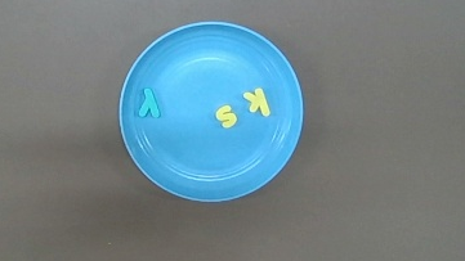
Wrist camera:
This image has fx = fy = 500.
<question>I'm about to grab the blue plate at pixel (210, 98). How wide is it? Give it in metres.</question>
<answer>Just about 0.195 m.</answer>
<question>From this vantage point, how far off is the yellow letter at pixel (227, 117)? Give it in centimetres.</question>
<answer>About 55.4 cm from the camera.</answer>
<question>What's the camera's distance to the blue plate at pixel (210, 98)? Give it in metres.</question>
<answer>Approximately 0.554 m.</answer>
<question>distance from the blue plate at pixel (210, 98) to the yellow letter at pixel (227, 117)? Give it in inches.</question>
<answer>Approximately 1.1 in.</answer>
